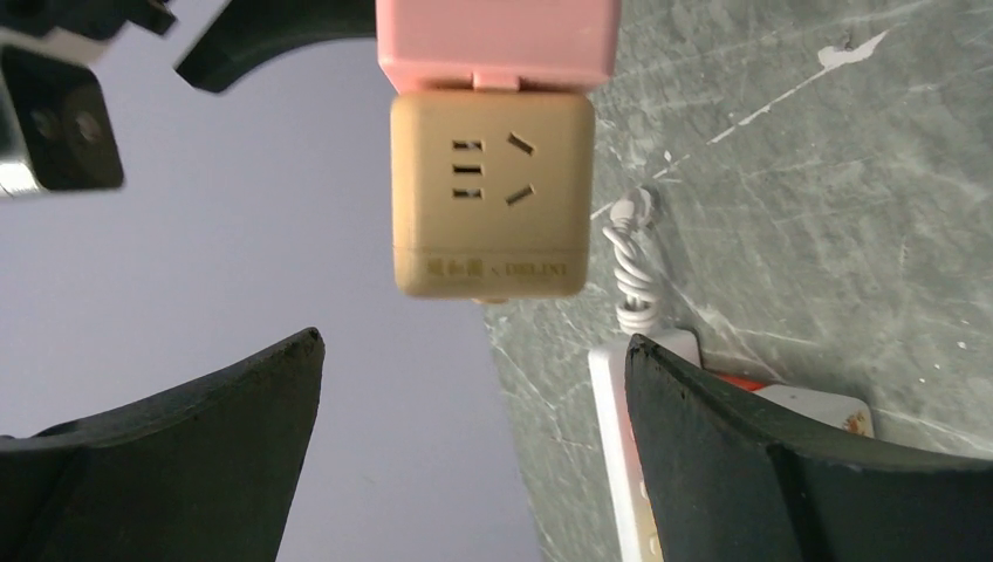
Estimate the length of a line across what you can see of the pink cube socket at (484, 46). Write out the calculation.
Physical size ~ 5.8 cm
Edges: (378, 46), (615, 46)
Size in pixels = 615 - 378 = 237 px
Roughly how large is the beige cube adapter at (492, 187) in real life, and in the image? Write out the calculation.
Physical size ~ 5.6 cm
Edges: (492, 91), (492, 301)
Size in pixels = 301 - 91 = 210 px
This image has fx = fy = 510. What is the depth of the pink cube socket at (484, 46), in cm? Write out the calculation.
Depth = focal length * physical size / size in pixels = 510 * 5.8 / 237 = 12.5 cm
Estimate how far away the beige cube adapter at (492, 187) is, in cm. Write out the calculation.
Depth = focal length * physical size / size in pixels = 510 * 5.6 / 210 = 13.6 cm
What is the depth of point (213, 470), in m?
0.090
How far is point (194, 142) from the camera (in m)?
0.676
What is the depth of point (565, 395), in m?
0.585
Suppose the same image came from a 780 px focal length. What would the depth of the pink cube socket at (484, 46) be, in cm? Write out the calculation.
Depth = focal length * physical size / size in pixels = 780 * 5.8 / 237 = 19.1 cm
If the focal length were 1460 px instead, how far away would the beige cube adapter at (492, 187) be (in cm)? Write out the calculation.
Depth = focal length * physical size / size in pixels = 1460 * 5.6 / 210 = 38.9 cm
